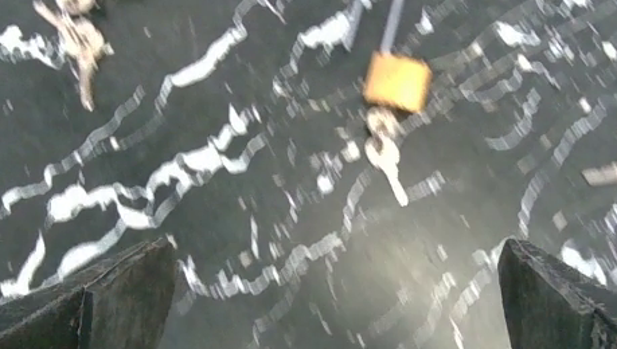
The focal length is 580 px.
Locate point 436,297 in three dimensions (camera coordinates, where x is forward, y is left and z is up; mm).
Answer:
(284, -64, -61)

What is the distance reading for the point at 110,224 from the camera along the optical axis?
0.304 metres

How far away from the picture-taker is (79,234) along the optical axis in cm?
30.4

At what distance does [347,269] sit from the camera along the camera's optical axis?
290mm

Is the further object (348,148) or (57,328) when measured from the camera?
(348,148)

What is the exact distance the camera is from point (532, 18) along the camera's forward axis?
0.314 m

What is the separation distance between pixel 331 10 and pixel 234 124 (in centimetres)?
8.3

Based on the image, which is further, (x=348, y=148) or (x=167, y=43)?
(x=167, y=43)

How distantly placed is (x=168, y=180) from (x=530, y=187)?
0.187 metres

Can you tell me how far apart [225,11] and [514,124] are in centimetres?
16.8

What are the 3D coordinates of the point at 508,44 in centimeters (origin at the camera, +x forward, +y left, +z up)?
(31.1, -11.0, 7.1)

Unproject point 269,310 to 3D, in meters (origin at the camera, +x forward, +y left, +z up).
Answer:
(0.289, 0.018, -0.067)

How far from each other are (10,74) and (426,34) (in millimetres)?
225

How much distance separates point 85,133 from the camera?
1.038ft

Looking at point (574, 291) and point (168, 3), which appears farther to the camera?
point (168, 3)

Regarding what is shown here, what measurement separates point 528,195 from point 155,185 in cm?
19.2

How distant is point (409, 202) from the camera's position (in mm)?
296

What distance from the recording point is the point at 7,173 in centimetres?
31.4

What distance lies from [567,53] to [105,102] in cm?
25.0

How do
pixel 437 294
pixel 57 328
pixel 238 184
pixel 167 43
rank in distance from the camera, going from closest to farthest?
1. pixel 57 328
2. pixel 437 294
3. pixel 238 184
4. pixel 167 43

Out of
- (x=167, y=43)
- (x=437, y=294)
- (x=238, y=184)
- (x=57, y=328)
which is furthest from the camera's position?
(x=167, y=43)

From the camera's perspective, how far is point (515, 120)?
301mm

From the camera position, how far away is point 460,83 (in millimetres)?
308
